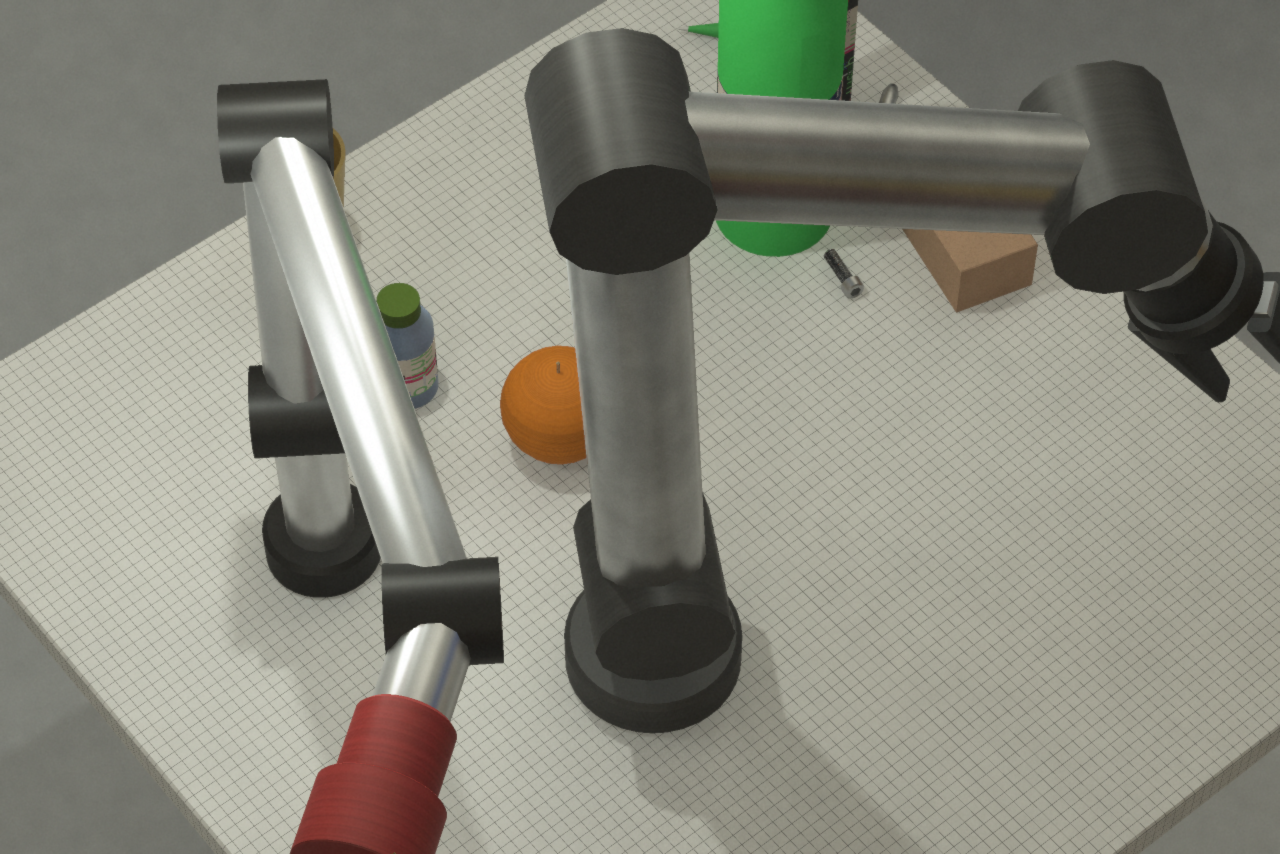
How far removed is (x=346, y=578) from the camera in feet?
7.173

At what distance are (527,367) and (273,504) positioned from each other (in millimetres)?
197

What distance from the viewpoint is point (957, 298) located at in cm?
233.0

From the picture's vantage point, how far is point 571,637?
2141 mm

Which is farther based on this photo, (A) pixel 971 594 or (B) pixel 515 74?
(B) pixel 515 74

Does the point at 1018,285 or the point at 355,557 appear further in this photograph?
the point at 1018,285

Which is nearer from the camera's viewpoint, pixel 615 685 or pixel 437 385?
pixel 615 685

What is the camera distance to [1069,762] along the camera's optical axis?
2125mm

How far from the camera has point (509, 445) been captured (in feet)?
7.467

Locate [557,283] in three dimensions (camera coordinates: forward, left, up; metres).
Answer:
(2.361, 0.060, 0.104)

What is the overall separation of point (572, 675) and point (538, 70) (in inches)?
20.81

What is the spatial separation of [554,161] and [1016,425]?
66.5 centimetres

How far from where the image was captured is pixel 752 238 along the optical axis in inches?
93.03

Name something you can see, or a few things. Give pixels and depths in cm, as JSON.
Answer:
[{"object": "bottle", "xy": [411, 339], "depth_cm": 223.7}]

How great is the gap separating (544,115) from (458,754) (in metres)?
0.555

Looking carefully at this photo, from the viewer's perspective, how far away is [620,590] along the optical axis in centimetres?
204.4

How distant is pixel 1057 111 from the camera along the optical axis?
182.6 centimetres

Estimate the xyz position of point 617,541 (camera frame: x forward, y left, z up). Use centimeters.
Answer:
(200.4, 1.4, -7.1)
